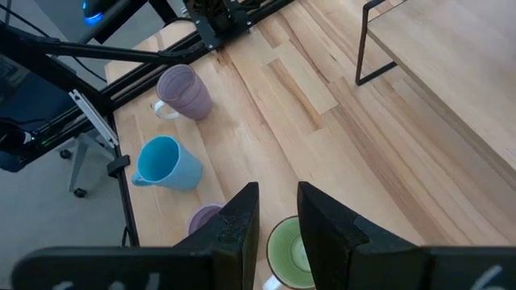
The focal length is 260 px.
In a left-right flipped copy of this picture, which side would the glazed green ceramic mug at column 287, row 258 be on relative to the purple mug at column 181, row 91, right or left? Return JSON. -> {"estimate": "left"}
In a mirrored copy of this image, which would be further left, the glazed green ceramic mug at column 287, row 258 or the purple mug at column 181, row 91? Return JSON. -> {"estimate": "the glazed green ceramic mug"}
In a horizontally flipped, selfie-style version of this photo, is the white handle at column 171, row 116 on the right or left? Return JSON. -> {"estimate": "right"}
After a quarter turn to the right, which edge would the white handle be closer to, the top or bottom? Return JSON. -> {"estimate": "top"}
